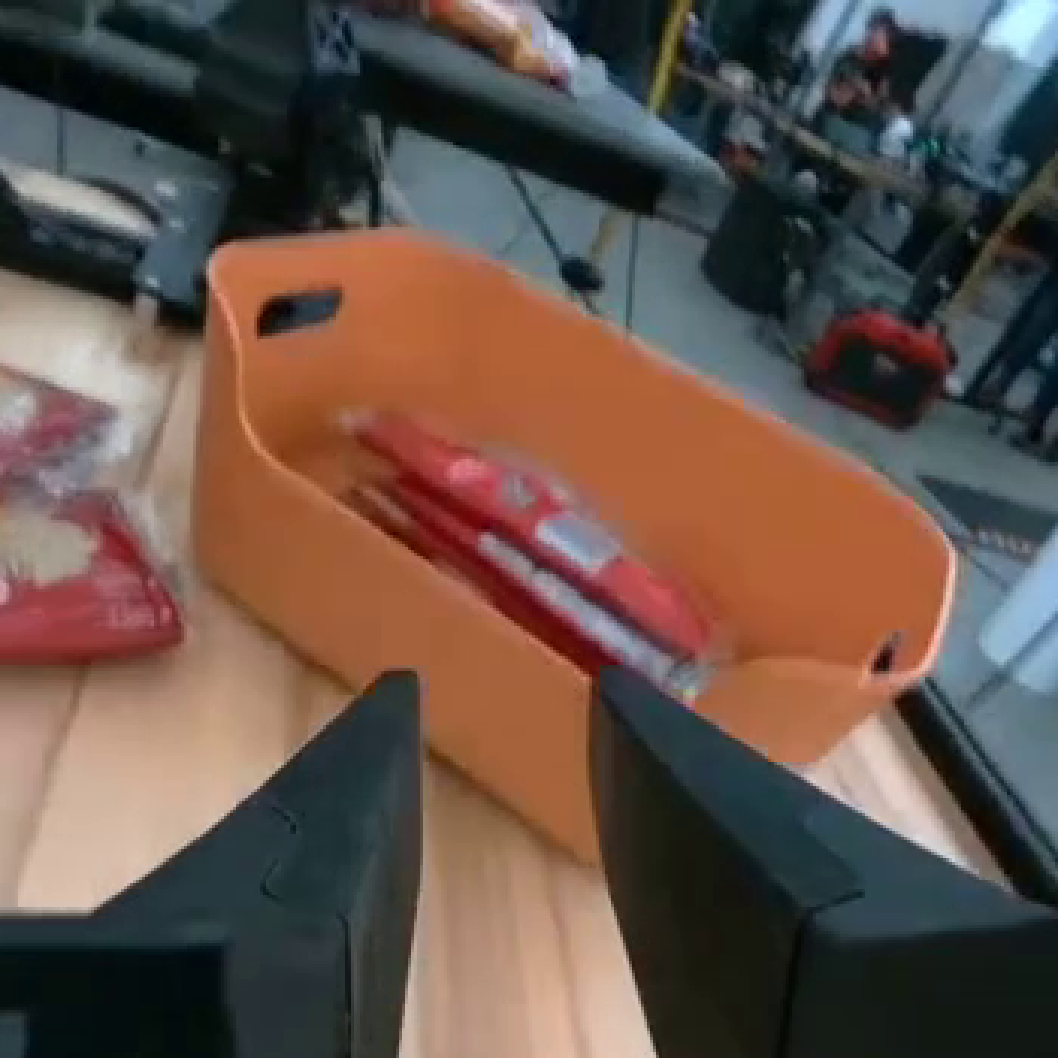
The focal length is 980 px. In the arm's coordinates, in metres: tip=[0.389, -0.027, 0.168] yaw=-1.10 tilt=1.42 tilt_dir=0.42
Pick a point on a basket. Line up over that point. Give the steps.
Basket: pixel (581, 563)
Spot straight below the gripper: below the image
Offset right in the image ≈ 0.089 m
Offset up in the image ≈ 0.235 m
Image right, in the arm's axes = (cos(yaw), sin(yaw)) = (cos(-1.10), sin(-1.10)) = (0.454, -0.891)
Image up, in the arm's axes = (-sin(yaw), cos(yaw)) = (0.891, 0.454)
Move = offset right × image right + offset up × image up = 0.089 × (0.454, -0.891) + 0.235 × (0.891, 0.454) = (0.250, 0.027) m
Goal = tip + move = (0.389, -0.027) + (0.250, 0.027) = (0.639, 0.000) m
Length of the move = √(0.250² + 0.027²) = 0.251 m
Already lined up (within 0.02 m)? 0.251 ≥ 0.02, so no
